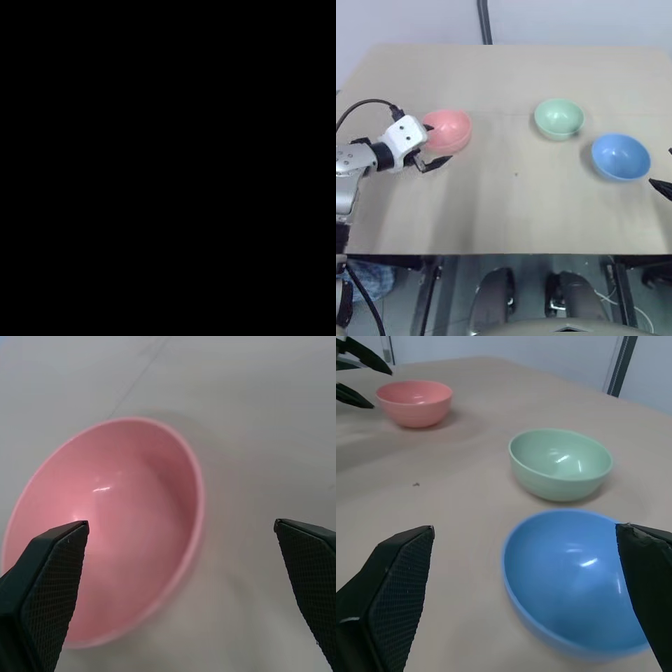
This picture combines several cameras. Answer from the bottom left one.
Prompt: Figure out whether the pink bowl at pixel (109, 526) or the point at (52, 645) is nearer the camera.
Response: Should be the point at (52, 645).

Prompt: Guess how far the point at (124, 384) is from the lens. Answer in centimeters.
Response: 26.9 centimeters from the camera.

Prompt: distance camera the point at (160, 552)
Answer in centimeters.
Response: About 18.0 centimeters.

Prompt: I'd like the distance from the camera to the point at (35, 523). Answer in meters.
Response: It's 0.199 meters away.

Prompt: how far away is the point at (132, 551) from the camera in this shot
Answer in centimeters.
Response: Looks like 18.8 centimeters.

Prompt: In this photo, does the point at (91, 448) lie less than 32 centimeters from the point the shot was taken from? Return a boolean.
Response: true

